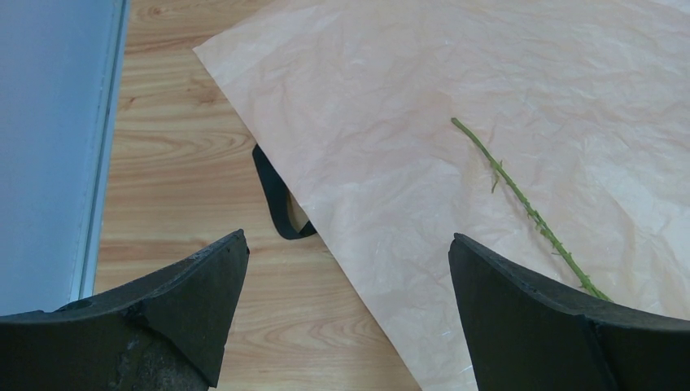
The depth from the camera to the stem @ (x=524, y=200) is 34.4 centimeters.
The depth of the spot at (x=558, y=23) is 40.0 centimeters.
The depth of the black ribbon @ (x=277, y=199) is 36.3 centimeters.
